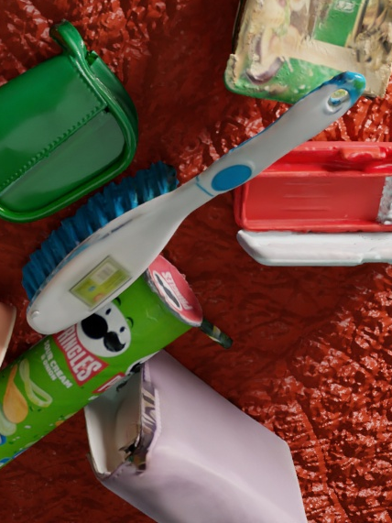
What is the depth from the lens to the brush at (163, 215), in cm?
61.3
